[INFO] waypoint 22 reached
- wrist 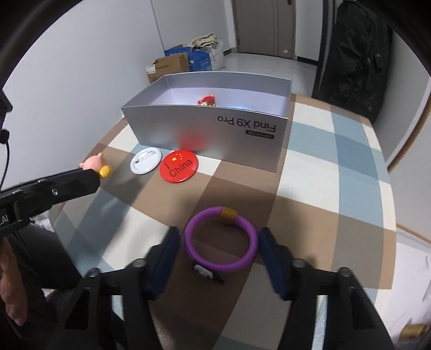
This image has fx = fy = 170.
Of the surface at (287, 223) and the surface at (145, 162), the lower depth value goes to the surface at (287, 223).
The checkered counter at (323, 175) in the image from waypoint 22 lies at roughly 0.15 metres from the camera.
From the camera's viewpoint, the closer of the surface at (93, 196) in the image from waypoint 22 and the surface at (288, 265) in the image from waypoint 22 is the surface at (288, 265) in the image from waypoint 22.
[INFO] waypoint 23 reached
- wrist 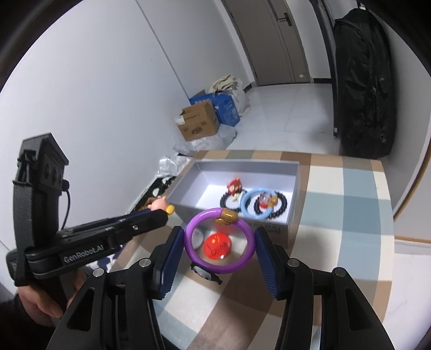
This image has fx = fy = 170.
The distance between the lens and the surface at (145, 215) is 0.15 metres.
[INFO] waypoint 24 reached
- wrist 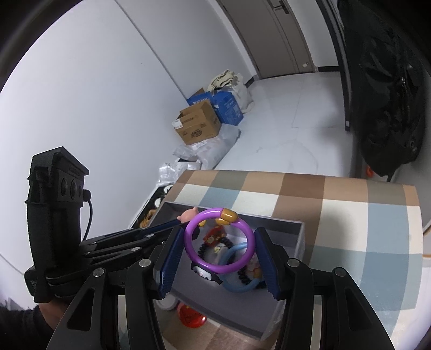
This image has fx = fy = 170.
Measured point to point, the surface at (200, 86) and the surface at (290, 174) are 1.42 metres apart.
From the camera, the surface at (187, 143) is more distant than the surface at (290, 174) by 0.92 metres.
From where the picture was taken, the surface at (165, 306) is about 0.17 metres away.
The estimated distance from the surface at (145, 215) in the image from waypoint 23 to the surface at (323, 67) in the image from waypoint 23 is 2.52 metres.
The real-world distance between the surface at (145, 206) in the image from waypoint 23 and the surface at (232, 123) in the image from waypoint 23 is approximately 1.00 metres.
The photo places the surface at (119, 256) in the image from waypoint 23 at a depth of 0.28 metres.
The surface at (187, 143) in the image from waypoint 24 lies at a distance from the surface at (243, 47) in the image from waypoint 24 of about 1.76 metres.
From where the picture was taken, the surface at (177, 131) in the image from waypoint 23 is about 1.25 metres away.
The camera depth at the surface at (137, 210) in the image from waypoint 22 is 0.15 metres.
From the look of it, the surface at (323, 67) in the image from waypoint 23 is 1.44 metres from the camera.
